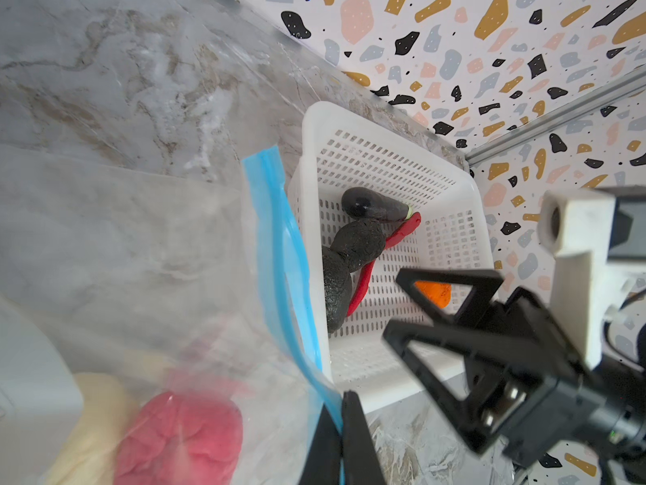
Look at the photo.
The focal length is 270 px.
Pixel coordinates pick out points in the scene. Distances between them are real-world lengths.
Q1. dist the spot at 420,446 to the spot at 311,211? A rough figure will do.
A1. 387 mm

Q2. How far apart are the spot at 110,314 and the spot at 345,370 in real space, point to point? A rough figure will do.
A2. 213 mm

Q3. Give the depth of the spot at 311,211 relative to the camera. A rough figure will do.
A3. 229 mm

